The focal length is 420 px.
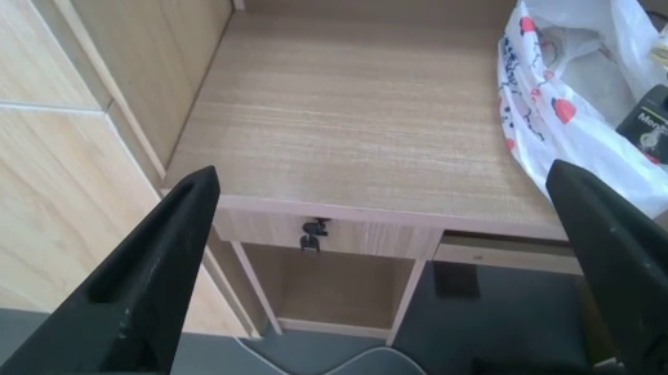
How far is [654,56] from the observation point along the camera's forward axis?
0.398 meters

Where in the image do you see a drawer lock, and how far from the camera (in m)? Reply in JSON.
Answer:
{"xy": [311, 235], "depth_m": 0.494}

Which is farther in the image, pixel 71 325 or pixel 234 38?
pixel 234 38

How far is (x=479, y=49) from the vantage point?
23.04 inches

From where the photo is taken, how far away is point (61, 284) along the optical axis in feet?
2.567

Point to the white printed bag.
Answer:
(574, 85)

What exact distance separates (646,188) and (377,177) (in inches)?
9.72

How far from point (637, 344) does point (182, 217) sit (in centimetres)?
10.5

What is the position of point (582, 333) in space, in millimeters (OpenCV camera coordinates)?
(636, 374, 1057)

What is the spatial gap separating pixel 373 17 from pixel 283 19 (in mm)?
132

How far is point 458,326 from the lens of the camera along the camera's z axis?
3.504 feet

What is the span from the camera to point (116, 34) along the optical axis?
0.358 meters

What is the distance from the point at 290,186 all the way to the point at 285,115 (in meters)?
0.104

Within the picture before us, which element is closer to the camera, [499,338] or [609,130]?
[609,130]

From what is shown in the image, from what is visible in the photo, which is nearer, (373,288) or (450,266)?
(373,288)

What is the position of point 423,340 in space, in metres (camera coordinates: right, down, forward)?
(0.226, 0.387, 1.050)

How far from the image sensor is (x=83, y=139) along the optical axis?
39.9cm

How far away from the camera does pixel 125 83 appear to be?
0.375 meters

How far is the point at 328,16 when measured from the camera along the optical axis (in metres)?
0.622
